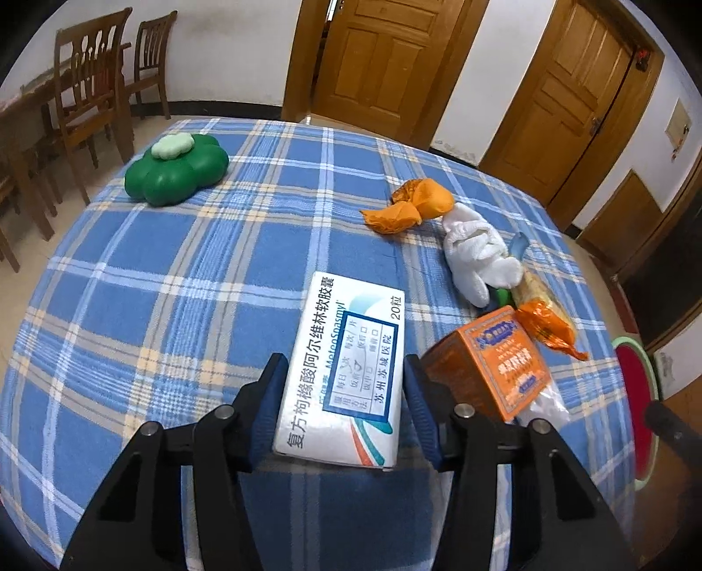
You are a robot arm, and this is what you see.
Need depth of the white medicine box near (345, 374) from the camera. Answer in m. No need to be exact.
approximately 0.11 meters

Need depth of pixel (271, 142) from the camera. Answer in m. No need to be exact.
approximately 0.25 meters

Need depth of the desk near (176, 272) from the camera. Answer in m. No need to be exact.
approximately 0.14 meters

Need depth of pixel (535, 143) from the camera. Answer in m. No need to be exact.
approximately 1.42 meters

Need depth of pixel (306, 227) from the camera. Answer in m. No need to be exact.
approximately 0.18 meters

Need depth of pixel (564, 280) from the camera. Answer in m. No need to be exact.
approximately 0.23 meters

